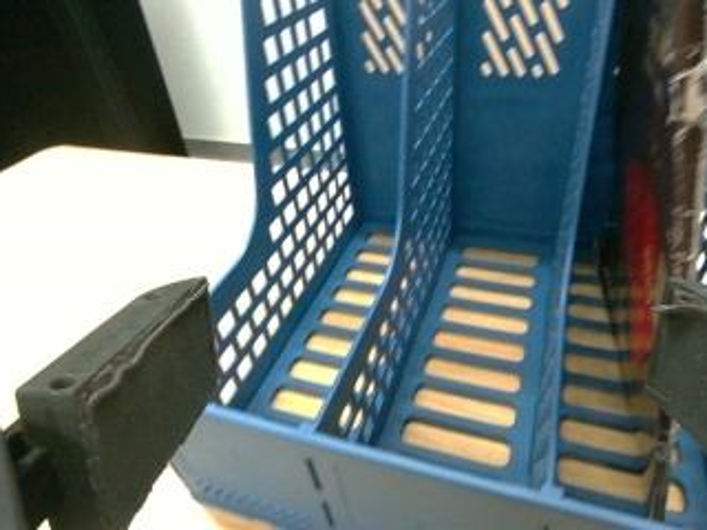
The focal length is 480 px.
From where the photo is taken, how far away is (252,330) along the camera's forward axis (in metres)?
0.284

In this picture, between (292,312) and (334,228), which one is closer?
(292,312)

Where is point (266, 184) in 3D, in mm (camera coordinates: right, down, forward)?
(-48, -45, 272)

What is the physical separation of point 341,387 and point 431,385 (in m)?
0.104

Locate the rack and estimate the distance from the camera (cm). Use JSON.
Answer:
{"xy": [476, 166], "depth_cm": 34.9}

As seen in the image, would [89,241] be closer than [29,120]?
Yes

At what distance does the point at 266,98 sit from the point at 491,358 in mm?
200

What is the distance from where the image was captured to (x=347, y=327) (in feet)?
1.088

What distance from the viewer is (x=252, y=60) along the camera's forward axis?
0.245 m

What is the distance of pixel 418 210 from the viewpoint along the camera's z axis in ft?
0.885

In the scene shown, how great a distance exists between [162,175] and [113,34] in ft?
3.732

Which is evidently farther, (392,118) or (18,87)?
(18,87)

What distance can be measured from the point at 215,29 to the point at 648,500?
1.742m

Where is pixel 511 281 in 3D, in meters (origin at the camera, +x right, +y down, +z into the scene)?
(0.116, 0.012, 0.345)

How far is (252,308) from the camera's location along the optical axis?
11.04 inches

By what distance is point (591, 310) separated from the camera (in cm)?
31.2

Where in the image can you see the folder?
(657, 221)

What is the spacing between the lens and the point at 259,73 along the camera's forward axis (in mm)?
251

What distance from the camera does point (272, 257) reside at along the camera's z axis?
1.006 ft
